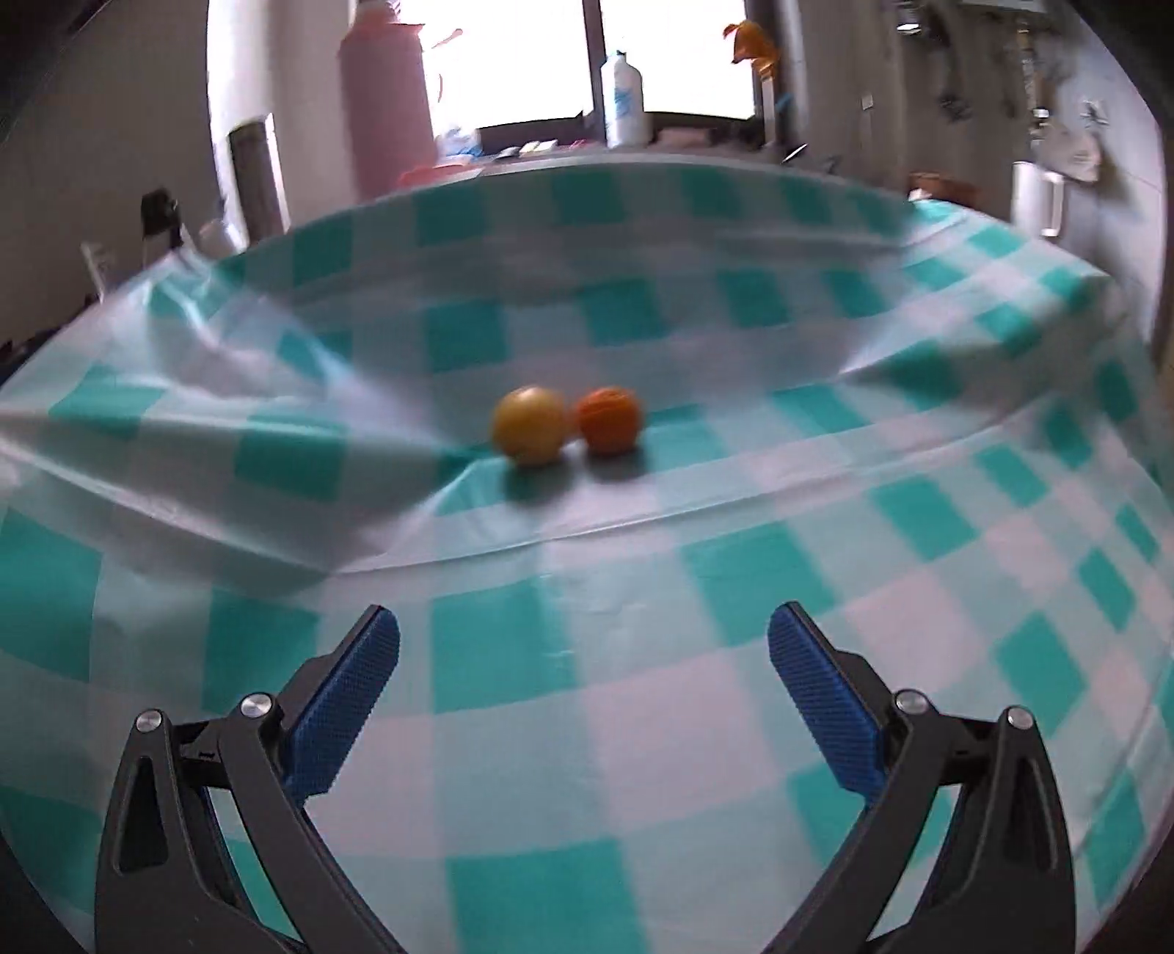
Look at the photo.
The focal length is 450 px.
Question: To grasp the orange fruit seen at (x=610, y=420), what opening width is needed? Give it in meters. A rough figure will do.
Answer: 0.04 m

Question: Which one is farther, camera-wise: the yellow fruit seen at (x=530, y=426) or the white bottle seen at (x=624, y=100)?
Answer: The white bottle

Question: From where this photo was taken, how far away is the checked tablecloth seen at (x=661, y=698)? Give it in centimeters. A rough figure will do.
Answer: 15 cm

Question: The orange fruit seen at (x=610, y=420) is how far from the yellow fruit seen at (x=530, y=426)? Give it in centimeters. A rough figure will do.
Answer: 5 cm

